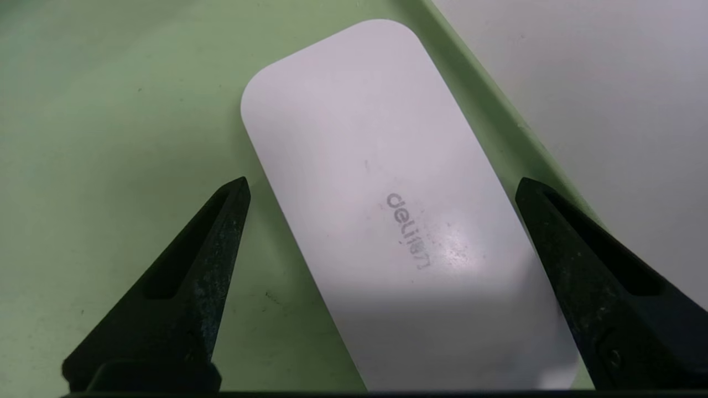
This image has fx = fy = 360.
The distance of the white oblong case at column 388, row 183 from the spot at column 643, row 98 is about 11.5 centimeters.
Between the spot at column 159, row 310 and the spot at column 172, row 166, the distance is 8.1 centimeters.
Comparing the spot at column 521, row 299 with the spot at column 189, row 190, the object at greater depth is the spot at column 189, row 190.
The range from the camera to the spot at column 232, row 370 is 13.1 centimeters.
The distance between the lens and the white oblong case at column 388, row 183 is 10.4 centimeters.
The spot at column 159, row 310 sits 7.1 centimeters from the camera.
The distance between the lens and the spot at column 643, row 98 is 13.8 centimeters.
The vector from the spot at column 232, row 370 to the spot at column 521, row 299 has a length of 10.3 centimeters.
